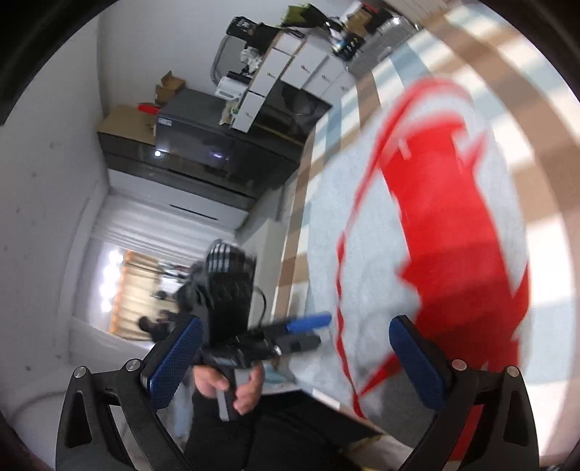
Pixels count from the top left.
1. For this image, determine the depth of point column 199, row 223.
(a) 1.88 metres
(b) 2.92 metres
b
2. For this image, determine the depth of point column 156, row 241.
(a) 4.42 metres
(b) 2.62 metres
b
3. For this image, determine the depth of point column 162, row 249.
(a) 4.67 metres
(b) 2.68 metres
b
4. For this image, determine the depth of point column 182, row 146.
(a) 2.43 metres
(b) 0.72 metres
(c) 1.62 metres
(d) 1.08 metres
c
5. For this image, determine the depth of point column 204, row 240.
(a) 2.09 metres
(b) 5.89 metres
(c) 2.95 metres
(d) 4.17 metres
c
